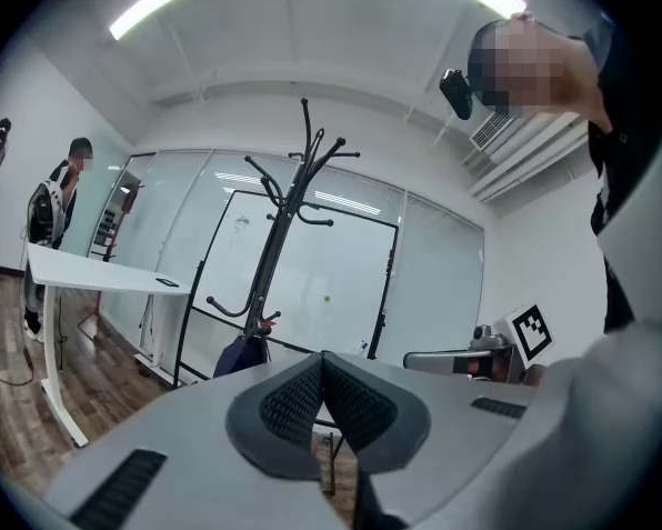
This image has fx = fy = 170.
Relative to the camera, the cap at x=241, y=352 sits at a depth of 12 in.
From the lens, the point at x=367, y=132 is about 68 in away.
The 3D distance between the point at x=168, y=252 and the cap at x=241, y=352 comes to 66 in.
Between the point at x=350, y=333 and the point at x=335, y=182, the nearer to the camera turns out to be the point at x=350, y=333.
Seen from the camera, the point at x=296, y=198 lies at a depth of 18 in.
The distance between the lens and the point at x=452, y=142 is 75 in.
